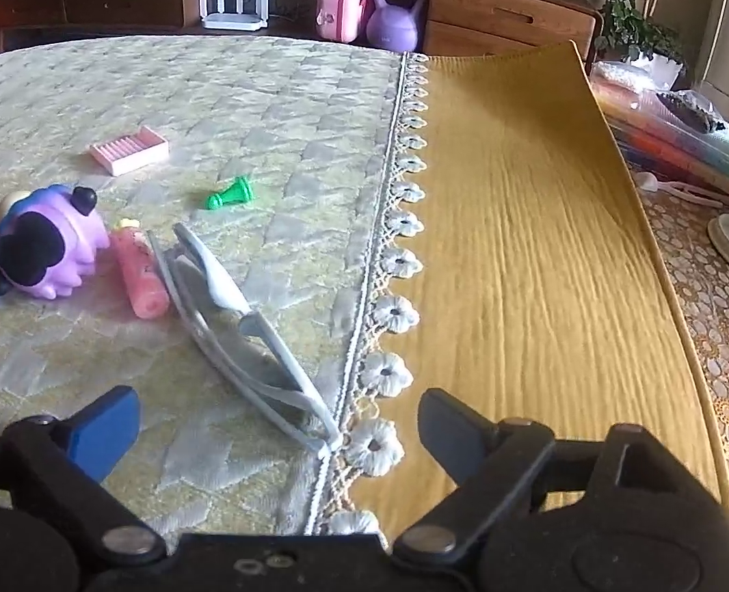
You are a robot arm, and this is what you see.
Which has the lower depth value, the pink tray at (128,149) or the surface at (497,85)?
the pink tray at (128,149)

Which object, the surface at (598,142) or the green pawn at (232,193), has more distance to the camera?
the surface at (598,142)

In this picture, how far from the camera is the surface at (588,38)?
~49.7 inches

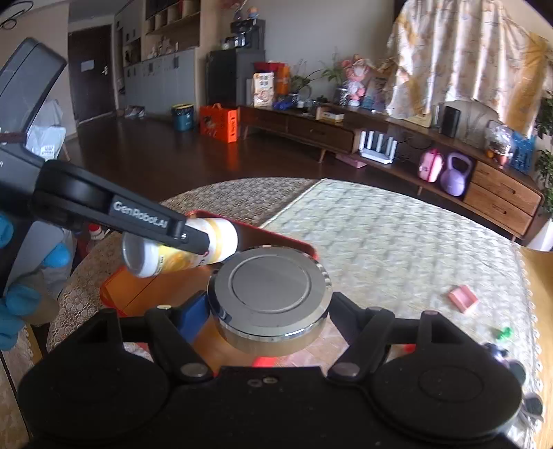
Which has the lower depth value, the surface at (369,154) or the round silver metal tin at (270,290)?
the round silver metal tin at (270,290)

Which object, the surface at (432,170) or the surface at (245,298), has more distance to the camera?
the surface at (432,170)

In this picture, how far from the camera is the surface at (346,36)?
~59.0 inches

